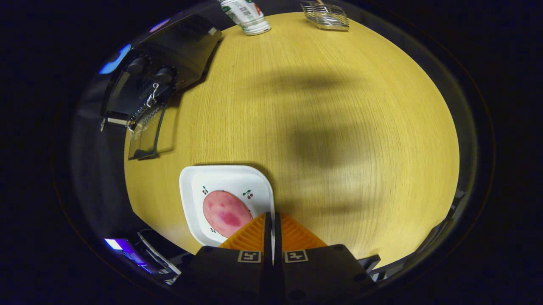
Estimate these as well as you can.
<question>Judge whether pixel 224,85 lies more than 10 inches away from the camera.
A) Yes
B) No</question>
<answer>B)</answer>
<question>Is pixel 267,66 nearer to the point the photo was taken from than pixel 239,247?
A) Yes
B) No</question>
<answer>B)</answer>
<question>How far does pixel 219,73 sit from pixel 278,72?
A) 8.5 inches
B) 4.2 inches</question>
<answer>B)</answer>
